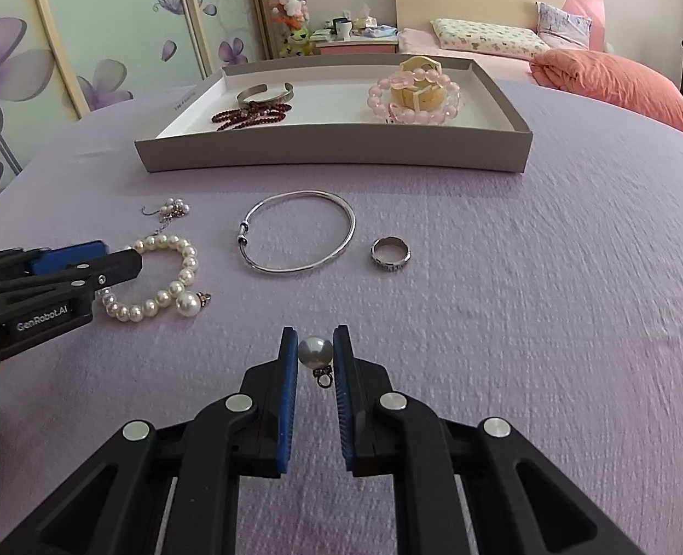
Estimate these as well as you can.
Distance of the pearl pendant at (x=315, y=352) from camera < 8 centimeters?

no

how about the point at (x=247, y=277), is it farther than 36 centimeters from the camera

no

Which one is closer to the lens, the point at (x=61, y=153) or the point at (x=307, y=310), in this image?

the point at (x=307, y=310)

how far away is the point at (x=307, y=374) from the camera in this shot
In centimeters, please.

~14.5 centimeters

Give me the range from the camera to the point at (x=457, y=450). In centimeters, please.

~7.0 centimeters

How far into the scene is the point at (x=226, y=46), counting from the camera (centimeters)?

~139.7 centimeters

distance from camera to the point at (x=109, y=322) (centimeters)?

~16.6 centimeters

